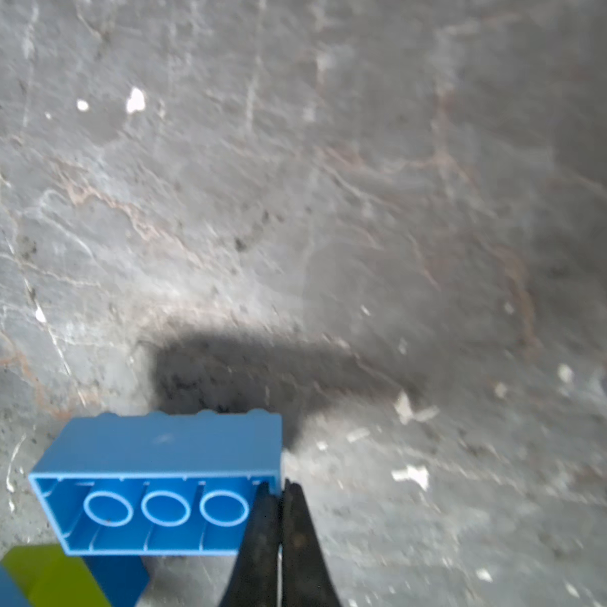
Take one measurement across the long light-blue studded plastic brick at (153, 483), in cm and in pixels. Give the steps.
True size ≈ 7.1 cm
Endpoints: (32, 486), (280, 481)
Size in the image = √((280 − 32)² + (486 − 481)²) = 248 px
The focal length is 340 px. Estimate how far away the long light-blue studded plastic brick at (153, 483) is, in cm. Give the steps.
Distance = focal length × true size / size in the image = 340 × 7.1 / 248 = 9.7 cm
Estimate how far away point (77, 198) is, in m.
0.102
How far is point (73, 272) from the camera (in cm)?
11.1
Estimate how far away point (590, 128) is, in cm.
7.3
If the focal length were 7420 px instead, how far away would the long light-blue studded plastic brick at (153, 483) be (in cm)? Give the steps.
Distance = focal length × true size / size in the image = 7420 × 7.1 / 248 = 212.4 cm
